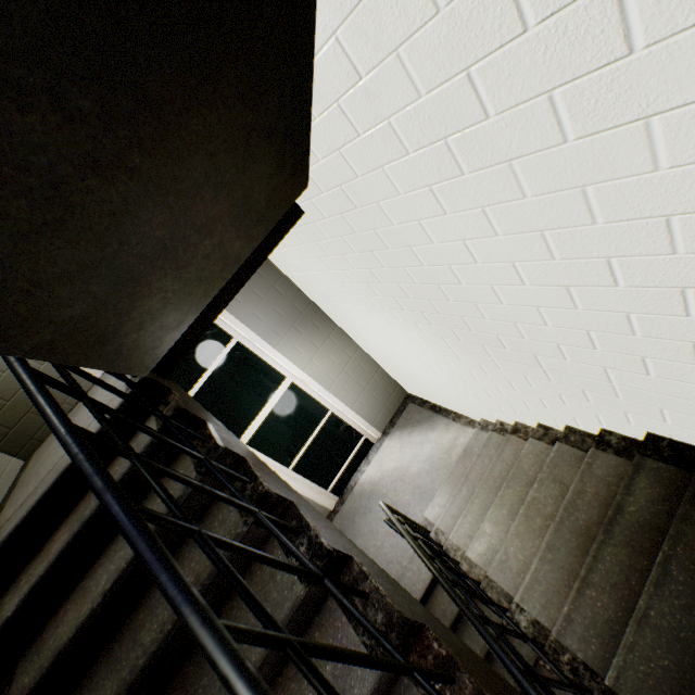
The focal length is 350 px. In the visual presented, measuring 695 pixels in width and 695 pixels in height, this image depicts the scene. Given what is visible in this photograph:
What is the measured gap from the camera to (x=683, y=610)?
5.18 feet

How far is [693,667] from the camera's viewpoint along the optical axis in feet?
4.83

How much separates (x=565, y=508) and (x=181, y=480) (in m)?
2.49

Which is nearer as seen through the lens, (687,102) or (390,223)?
(687,102)

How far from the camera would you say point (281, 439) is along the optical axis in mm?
4742

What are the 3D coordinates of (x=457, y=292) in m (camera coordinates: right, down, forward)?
(0.70, -0.35, 2.20)

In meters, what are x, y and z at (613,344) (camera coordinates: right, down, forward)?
(1.32, -0.01, 1.73)

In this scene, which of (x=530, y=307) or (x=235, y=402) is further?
(x=235, y=402)

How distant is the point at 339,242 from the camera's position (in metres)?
2.62

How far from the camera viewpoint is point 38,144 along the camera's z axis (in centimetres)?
73

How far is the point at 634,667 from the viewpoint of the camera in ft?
5.16

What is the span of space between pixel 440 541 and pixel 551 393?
194 cm

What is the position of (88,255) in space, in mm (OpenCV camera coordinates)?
(-768, -272, 1030)

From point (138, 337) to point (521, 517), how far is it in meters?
2.90

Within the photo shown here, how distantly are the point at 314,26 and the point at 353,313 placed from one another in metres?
2.71

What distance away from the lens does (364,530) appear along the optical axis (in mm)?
4566

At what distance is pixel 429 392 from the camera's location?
4754 mm

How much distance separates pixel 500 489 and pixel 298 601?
2.59 metres

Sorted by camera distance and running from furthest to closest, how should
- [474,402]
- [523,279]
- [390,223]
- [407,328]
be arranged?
[474,402] > [407,328] > [390,223] > [523,279]

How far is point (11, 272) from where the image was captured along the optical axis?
85 cm

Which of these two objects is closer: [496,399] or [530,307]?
[530,307]

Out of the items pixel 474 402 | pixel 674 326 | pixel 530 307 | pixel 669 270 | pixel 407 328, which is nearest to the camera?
pixel 669 270

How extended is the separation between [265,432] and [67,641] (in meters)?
3.15
